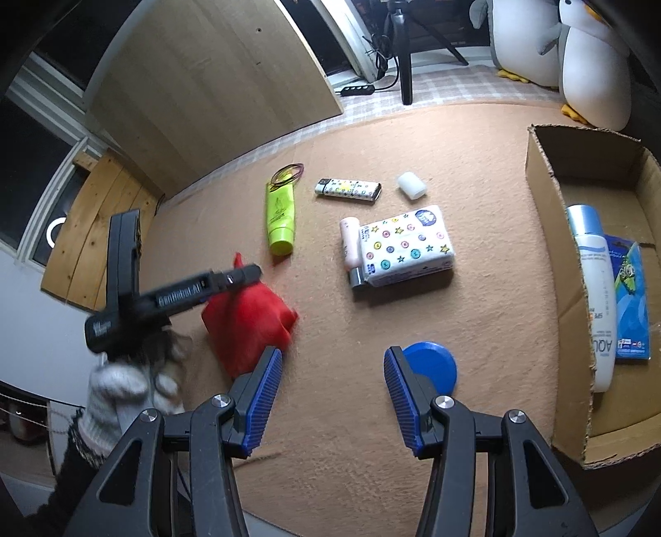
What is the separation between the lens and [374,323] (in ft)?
0.71

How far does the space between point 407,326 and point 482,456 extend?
0.413ft

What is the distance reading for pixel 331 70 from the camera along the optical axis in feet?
1.29

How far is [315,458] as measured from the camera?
0.19 metres

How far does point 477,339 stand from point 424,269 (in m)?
0.07

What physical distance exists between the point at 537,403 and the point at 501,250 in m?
0.13

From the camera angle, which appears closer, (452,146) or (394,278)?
(394,278)

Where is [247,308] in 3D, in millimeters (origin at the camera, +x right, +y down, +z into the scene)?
(-77, 19, 223)

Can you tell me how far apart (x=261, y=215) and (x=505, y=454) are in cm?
36.1

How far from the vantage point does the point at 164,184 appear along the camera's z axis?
552mm

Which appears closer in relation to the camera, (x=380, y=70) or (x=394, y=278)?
(x=394, y=278)

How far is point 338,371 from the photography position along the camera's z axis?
214 millimetres

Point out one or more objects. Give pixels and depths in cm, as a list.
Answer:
- carpet [351, 339]: 21.9 cm

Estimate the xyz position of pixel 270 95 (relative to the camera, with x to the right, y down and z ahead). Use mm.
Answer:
(-106, -329, 339)

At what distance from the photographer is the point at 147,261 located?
1.713 ft

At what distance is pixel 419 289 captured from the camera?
20.7cm

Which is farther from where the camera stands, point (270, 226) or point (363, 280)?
point (270, 226)

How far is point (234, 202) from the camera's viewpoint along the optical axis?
39.3cm
